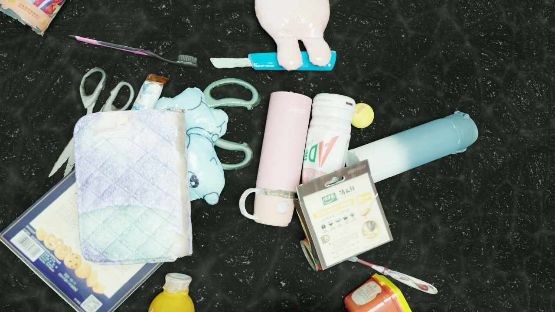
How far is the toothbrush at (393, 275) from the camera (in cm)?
65.7
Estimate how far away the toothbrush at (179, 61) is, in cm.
59.8
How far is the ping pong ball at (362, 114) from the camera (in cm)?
64.7
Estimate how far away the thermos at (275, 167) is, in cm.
60.2
